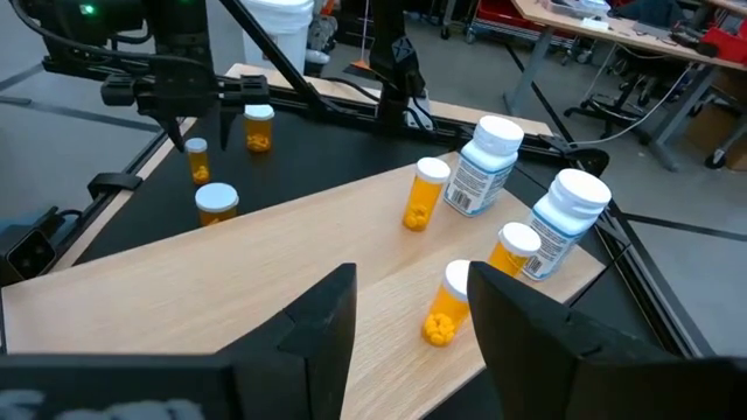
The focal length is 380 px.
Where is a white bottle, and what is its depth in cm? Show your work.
Position in the image: (488, 155)
Endpoints: (459, 211), (507, 120)
Apparent span = √((507 - 459)² + (211 - 120)²) = 103 px
Real span ≈ 9.0 cm
Distance = focal length × real span / apparent span = 380 × 9.0 / 103 = 33.2 cm
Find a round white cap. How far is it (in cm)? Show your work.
Position in the image: (216, 196)
Endpoints: (195, 198), (238, 198)
Apparent span = 238 - 195 = 43 px
Real span ≈ 4.6 cm
Distance = focal length × real span / apparent span = 380 × 4.6 / 43 = 40.7 cm
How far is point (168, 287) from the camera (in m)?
0.244
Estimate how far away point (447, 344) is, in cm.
24.8
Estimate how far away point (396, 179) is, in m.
0.378
